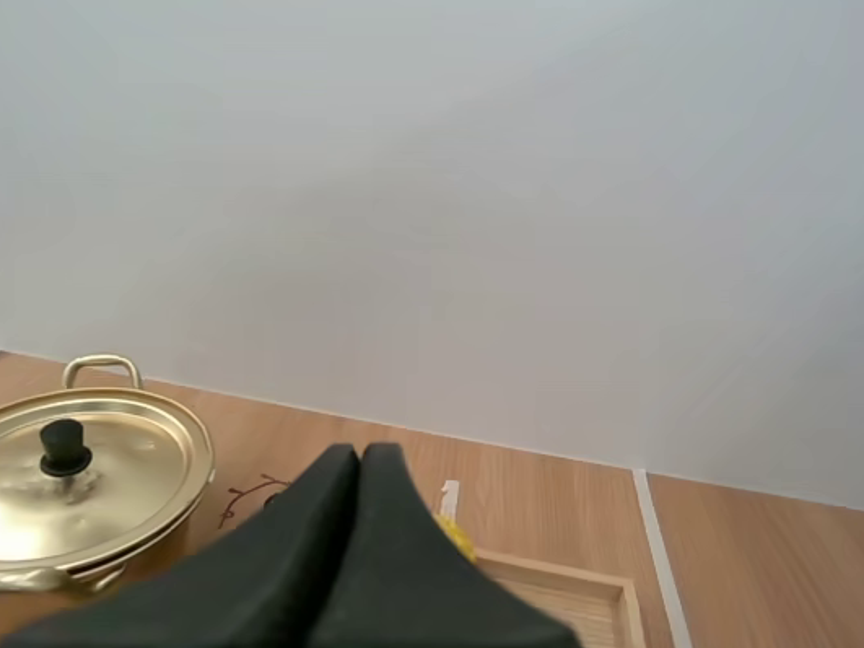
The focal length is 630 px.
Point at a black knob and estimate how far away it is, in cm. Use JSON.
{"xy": [67, 456], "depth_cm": 37.0}
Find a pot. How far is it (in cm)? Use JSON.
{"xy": [61, 497], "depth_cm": 35.8}
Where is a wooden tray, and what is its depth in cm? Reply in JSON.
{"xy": [591, 603], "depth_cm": 41.7}
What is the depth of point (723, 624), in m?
0.426
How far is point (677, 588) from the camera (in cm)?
44.9
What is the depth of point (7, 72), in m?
0.484
